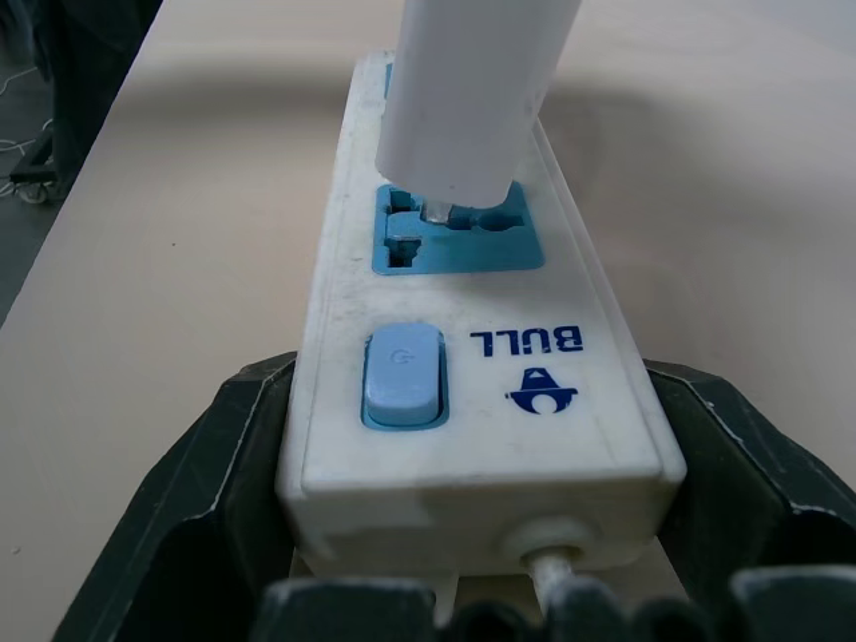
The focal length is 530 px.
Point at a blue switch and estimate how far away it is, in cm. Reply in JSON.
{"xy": [405, 364], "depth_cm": 7.4}
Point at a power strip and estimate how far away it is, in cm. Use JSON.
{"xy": [476, 427], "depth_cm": 7.1}
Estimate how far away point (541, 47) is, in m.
0.066
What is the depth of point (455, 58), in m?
0.067
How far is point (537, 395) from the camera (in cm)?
7.4
